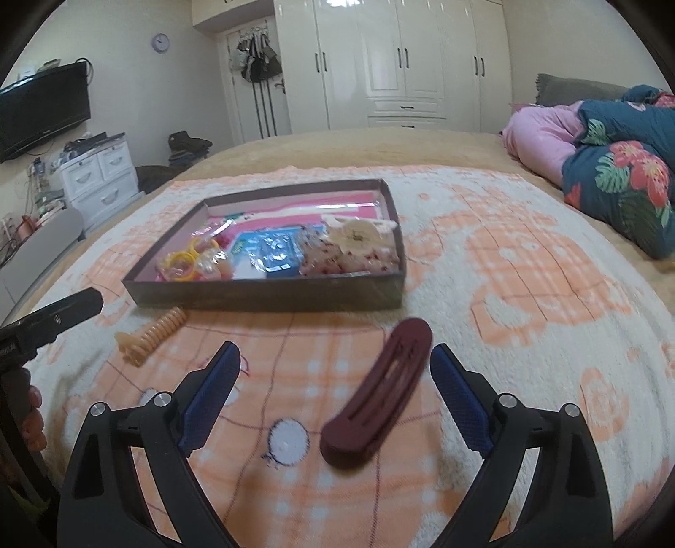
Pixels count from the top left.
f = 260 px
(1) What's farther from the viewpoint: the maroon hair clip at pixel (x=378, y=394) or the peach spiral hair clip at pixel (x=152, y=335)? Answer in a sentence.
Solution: Measured from the camera, the farther of the maroon hair clip at pixel (x=378, y=394) and the peach spiral hair clip at pixel (x=152, y=335) is the peach spiral hair clip.
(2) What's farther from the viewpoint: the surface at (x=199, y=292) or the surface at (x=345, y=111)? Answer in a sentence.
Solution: Measured from the camera, the farther of the surface at (x=199, y=292) and the surface at (x=345, y=111) is the surface at (x=345, y=111).
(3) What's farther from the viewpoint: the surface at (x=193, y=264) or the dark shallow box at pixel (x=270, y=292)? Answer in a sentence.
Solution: Measured from the camera, the farther of the surface at (x=193, y=264) and the dark shallow box at pixel (x=270, y=292) is the surface at (x=193, y=264).
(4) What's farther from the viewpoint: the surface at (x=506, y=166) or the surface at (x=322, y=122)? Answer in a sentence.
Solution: Measured from the camera, the farther of the surface at (x=506, y=166) and the surface at (x=322, y=122) is the surface at (x=322, y=122).
